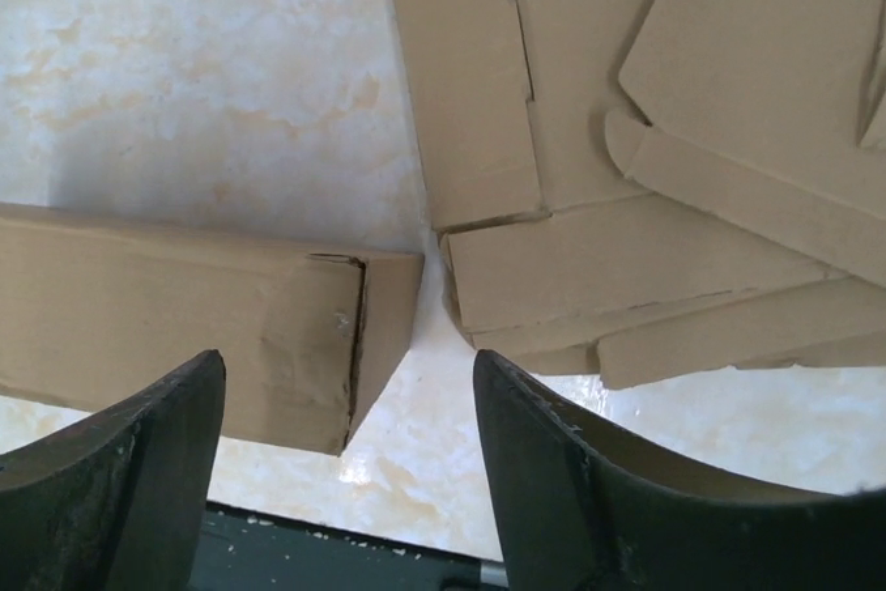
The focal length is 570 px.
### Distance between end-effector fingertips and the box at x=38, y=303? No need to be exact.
about 0.11 m

